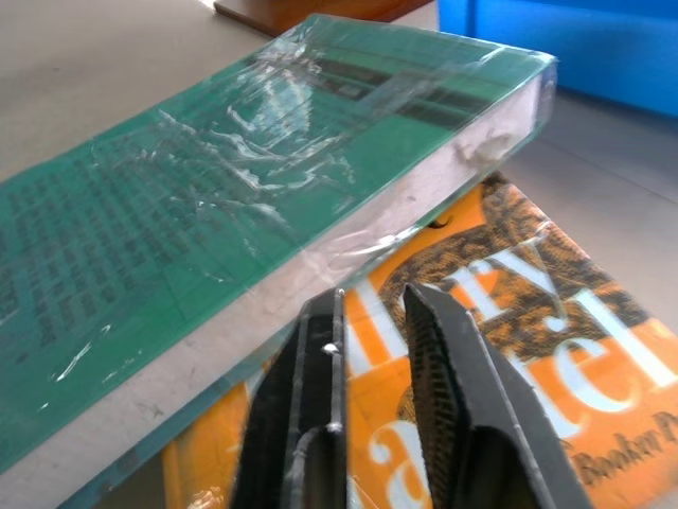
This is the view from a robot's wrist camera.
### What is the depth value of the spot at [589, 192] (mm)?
~198 millimetres

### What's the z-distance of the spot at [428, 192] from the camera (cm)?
~14.6 centimetres

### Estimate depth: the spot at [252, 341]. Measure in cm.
~12.7 centimetres

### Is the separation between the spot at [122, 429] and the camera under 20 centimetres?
Yes

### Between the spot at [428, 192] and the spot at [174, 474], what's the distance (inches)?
~4.7 inches

